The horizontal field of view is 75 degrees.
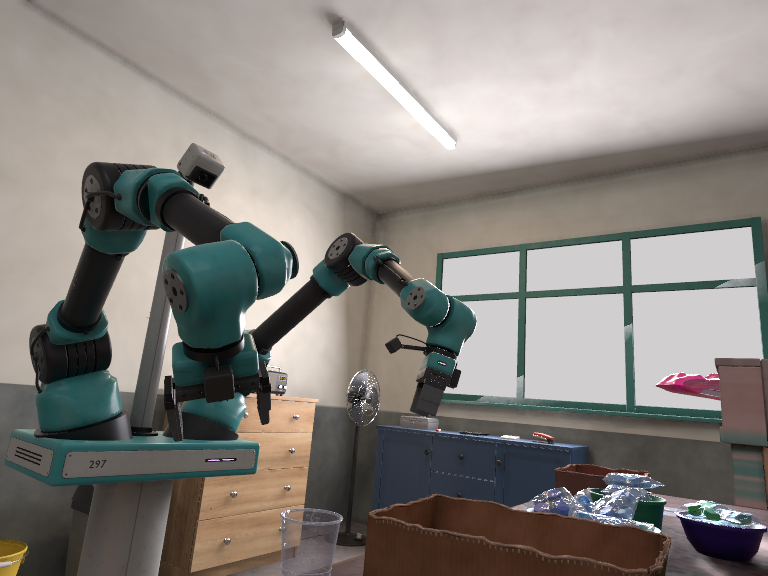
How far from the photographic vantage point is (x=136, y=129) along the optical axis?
283.6 centimetres

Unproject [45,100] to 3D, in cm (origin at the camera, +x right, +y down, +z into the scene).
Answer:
(-166.3, -92.1, 245.8)

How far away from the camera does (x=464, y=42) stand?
8.026 ft

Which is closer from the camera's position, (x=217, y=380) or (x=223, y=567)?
(x=217, y=380)

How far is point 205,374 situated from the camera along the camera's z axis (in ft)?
1.855

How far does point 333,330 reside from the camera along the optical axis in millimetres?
4139

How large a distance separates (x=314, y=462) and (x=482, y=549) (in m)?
3.384

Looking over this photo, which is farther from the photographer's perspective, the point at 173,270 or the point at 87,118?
the point at 87,118

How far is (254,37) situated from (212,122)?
2.917 ft

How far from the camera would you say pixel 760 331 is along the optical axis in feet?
9.462

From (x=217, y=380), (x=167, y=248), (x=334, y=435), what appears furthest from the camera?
(x=334, y=435)

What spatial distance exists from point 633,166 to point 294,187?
2456 millimetres

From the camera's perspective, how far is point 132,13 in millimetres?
2442

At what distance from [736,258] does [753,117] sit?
81.3 centimetres

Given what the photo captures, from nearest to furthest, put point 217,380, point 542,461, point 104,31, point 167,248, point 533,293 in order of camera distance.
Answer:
1. point 217,380
2. point 167,248
3. point 104,31
4. point 542,461
5. point 533,293

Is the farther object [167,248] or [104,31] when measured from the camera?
[104,31]

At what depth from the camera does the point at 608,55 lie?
2.451 metres

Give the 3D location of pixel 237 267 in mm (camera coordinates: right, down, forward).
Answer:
(-160, -22, 546)

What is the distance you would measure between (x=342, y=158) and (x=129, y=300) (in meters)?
1.786

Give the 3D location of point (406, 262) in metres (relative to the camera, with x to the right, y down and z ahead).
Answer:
(0.199, -0.226, 4.433)

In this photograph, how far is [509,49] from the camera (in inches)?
97.14

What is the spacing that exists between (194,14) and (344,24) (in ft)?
2.403

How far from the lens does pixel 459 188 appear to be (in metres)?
4.049
